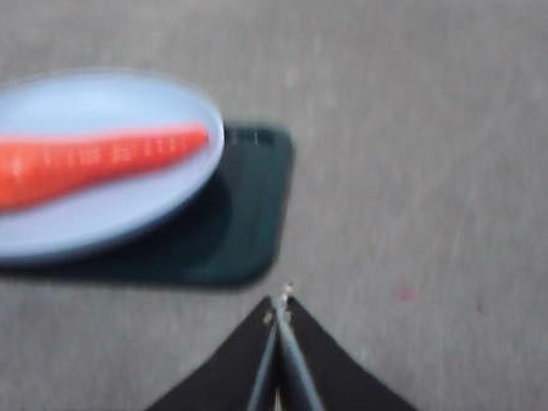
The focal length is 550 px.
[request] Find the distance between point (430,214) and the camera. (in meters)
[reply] 0.341
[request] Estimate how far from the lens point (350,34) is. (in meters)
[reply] 0.587
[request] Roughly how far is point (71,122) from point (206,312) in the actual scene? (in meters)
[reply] 0.211
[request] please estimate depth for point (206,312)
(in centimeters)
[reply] 28.2
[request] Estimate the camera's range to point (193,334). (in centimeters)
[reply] 27.1
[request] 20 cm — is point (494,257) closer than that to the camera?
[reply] no
